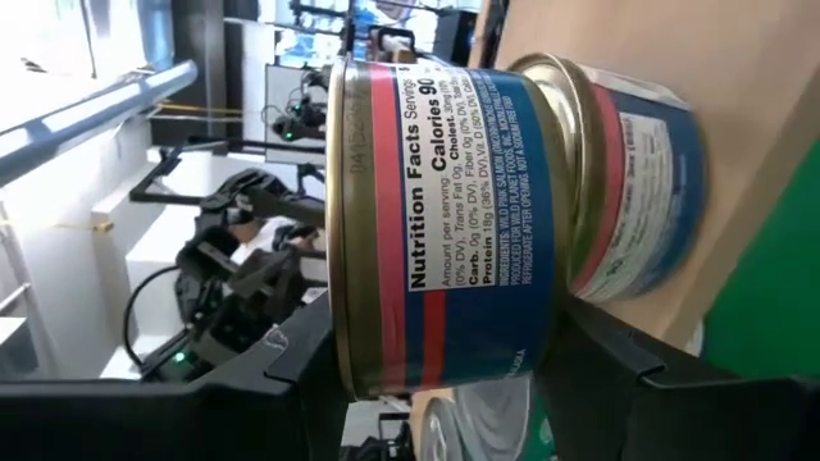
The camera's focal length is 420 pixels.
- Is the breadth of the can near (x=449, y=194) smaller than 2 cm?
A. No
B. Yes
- A
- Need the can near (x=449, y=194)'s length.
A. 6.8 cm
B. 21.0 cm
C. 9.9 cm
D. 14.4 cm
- A
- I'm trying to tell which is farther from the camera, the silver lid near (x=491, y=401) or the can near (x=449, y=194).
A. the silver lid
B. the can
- A
